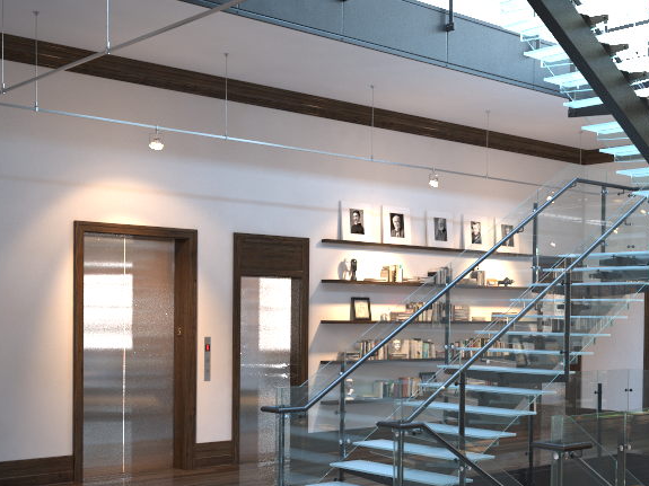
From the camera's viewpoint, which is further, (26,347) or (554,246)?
(554,246)

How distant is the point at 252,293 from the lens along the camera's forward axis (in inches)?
474

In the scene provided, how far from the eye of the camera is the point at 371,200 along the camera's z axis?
1308 cm

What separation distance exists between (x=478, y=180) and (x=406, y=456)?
7.22 m

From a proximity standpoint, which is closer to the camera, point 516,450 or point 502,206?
point 516,450

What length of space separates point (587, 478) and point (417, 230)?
7038 millimetres

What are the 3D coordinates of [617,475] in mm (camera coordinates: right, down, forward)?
(2125, 1678, 7040)

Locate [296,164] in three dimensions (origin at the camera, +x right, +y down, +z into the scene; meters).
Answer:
(-0.34, -0.95, 12.30)

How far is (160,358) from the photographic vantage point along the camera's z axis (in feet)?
37.0

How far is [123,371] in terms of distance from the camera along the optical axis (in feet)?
36.0

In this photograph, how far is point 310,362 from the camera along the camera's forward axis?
1230cm

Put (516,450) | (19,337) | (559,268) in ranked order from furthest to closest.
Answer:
(516,450), (19,337), (559,268)

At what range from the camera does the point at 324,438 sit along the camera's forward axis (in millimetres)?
9336

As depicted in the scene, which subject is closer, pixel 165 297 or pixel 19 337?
pixel 19 337

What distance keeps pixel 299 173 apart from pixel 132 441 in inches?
149

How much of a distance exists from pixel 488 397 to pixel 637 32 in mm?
3271

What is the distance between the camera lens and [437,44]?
10.7 metres

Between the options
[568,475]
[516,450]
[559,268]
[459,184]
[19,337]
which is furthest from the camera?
[459,184]

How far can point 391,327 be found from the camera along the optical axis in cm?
995

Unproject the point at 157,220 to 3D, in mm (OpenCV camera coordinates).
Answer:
(-1807, -235, 11039)

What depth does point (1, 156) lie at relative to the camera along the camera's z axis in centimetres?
998

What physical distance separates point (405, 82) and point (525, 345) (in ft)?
12.6

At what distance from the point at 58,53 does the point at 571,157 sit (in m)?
8.54
